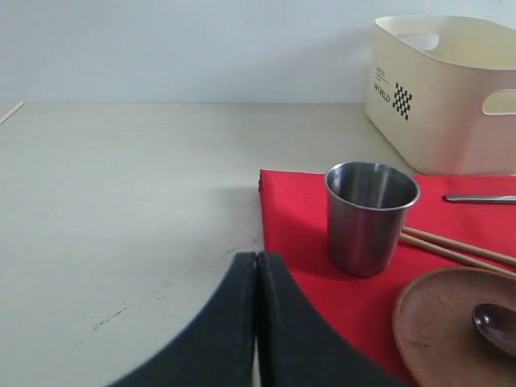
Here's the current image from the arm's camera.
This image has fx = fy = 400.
As for the tall cream plastic bin and the cup, the farther away is the tall cream plastic bin.
Based on the photo, the length of the cup is estimated at 9.7 centimetres.
A grasp on the cup requires a jaw opening of about 6.2 centimetres.
Measured in 3D, the distance from the cup @ x=372, y=195 to the tall cream plastic bin @ x=441, y=101 is 15.6 centimetres.
